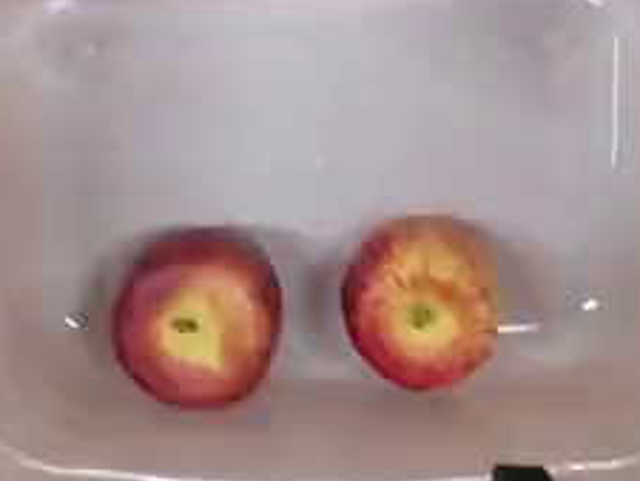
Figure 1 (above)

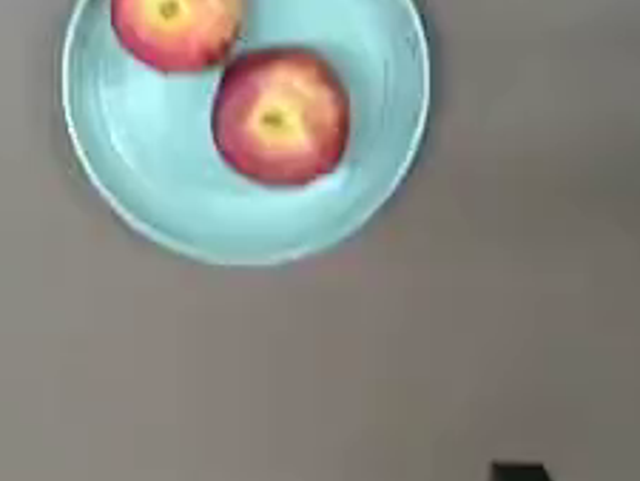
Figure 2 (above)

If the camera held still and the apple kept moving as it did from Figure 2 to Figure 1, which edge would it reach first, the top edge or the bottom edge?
the bottom edge
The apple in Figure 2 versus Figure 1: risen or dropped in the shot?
risen
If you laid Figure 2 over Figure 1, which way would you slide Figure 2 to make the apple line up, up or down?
down
